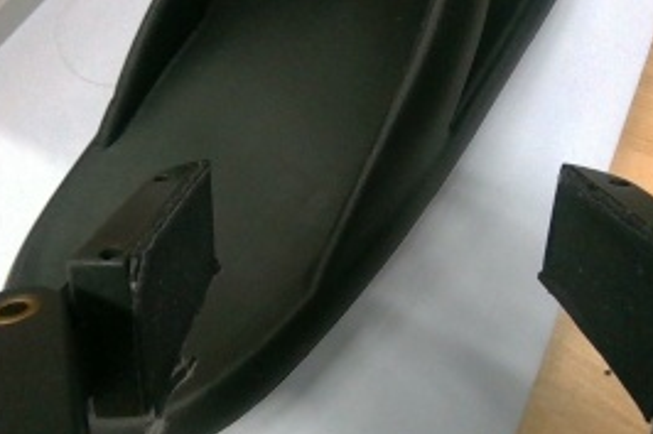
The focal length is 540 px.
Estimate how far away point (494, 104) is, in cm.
19.5
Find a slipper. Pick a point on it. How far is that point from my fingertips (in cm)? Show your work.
Where the fingertips would meet: pixel (370, 204), depth ≈ 11.2 cm
Slipper: pixel (335, 38), depth ≈ 18.3 cm
Forward = object depth - fingertip depth = 18.3 - 11.2 = 7.1 cm
Right of the fingertips ≈ -0.6 cm
Down from the fingertips ≈ -5.3 cm
Straight-line distance = sqrt(forward^2 + right^2 + down^2) = sqrt(7.1^2 + (-0.6)^2 + (-5.3)^2) = 8.9 cm
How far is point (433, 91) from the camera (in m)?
0.144
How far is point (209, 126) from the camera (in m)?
0.167
